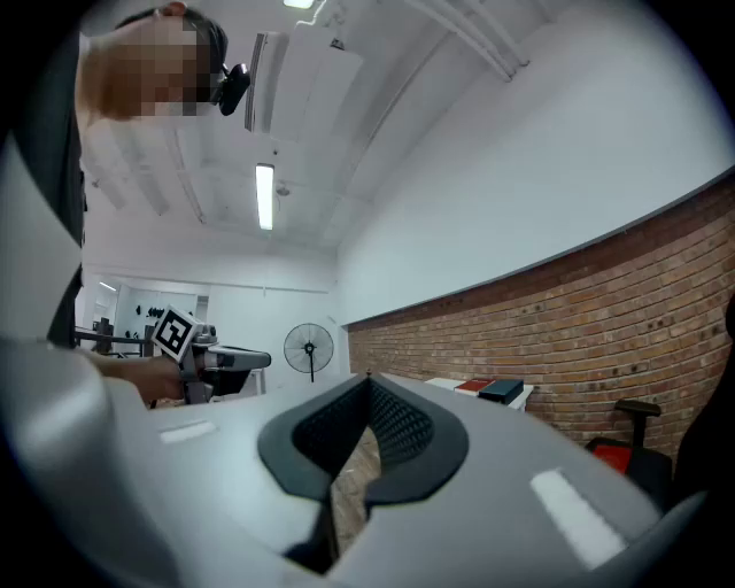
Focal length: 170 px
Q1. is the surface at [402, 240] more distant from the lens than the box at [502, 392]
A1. yes

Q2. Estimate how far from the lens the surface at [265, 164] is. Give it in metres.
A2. 1.465 metres

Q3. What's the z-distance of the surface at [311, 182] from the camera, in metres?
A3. 2.207 metres

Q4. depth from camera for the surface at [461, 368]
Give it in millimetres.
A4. 1205 millimetres

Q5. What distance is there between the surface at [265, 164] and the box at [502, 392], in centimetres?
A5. 270.2 centimetres

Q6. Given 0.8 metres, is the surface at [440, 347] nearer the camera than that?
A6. no

